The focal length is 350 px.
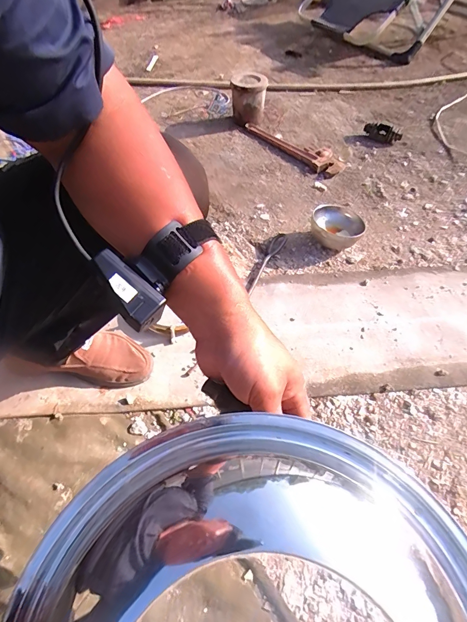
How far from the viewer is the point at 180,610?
0.44 m

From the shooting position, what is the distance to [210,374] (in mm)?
327

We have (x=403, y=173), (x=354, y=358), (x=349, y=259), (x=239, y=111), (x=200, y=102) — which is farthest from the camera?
(x=200, y=102)

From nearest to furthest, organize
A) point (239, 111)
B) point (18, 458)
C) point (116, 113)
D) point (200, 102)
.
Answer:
point (116, 113) → point (18, 458) → point (239, 111) → point (200, 102)

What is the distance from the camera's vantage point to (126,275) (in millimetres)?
293

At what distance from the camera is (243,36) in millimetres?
2341

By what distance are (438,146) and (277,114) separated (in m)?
0.62

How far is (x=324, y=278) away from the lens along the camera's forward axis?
2.666 ft

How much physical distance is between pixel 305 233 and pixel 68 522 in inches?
33.12

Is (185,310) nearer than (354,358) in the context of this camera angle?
Yes

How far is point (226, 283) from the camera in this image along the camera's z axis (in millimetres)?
301

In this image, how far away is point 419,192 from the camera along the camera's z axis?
39.85 inches

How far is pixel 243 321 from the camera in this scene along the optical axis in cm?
29.9

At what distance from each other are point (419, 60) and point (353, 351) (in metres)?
2.10

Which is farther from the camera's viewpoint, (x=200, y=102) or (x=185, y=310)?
(x=200, y=102)

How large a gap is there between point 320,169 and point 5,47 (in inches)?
41.90

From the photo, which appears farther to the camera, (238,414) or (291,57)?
(291,57)

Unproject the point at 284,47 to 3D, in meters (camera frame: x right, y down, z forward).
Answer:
(0.310, -1.599, 2.120)

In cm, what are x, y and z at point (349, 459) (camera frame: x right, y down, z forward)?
(7.6, 9.8, 23.0)

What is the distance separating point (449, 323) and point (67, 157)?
72.2cm

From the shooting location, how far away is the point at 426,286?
777 mm

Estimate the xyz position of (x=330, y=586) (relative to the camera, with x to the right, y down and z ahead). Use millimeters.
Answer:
(128, 364, 461)

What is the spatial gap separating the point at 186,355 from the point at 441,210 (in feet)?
2.59
